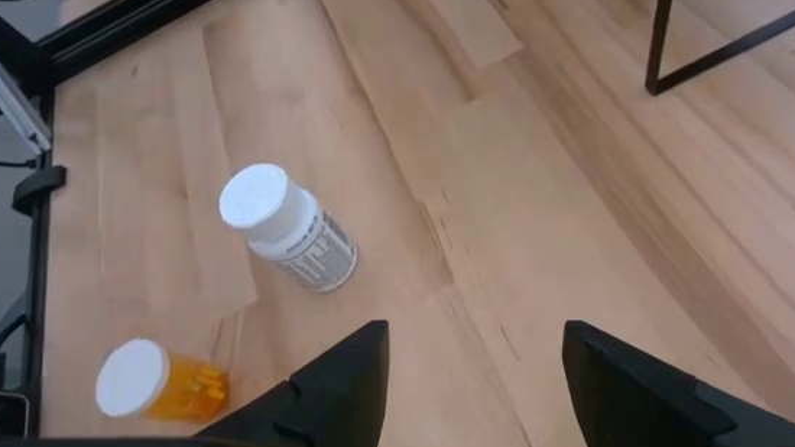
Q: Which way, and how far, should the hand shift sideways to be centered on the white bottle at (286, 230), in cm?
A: left 9.8 centimetres
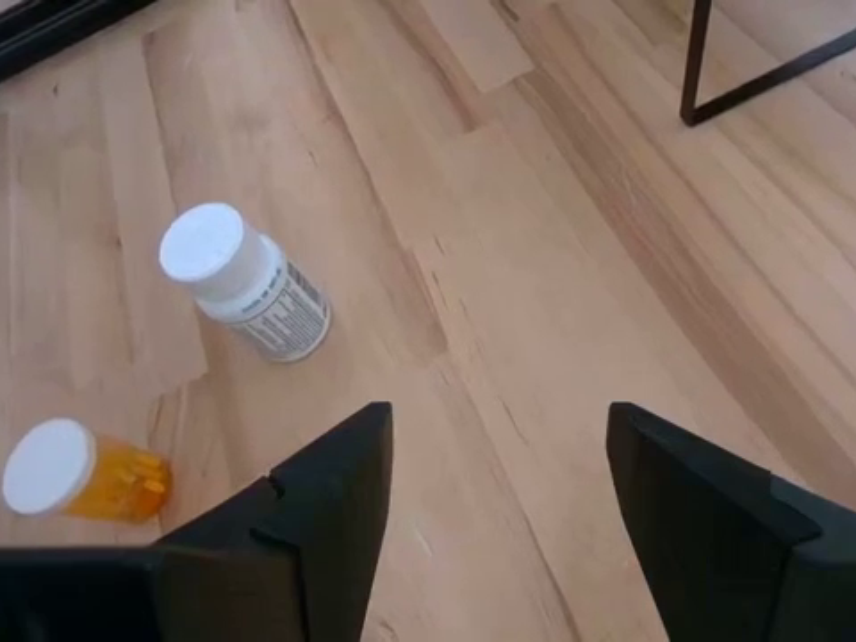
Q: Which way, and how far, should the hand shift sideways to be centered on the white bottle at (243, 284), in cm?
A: left 11.0 centimetres
